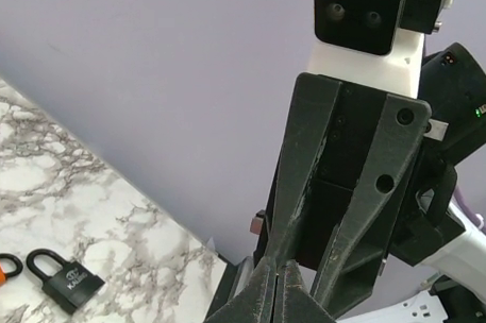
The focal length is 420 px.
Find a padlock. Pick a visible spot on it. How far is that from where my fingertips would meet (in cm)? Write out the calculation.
Where the fingertips would meet: at (279, 271), depth ≈ 14.9 cm
Padlock: at (73, 285), depth ≈ 49.8 cm
Forward = object depth - fingertip depth = 49.8 - 14.9 = 34.9 cm
Right of the fingertips ≈ -26.3 cm
Down from the fingertips ≈ 6.2 cm
Total distance = √(forward² + right² + down²) = √(34.9² + (-26.3)² + 6.2²) = 44.1 cm
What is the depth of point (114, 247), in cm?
61.3
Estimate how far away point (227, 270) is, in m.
0.781
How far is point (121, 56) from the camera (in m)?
0.666
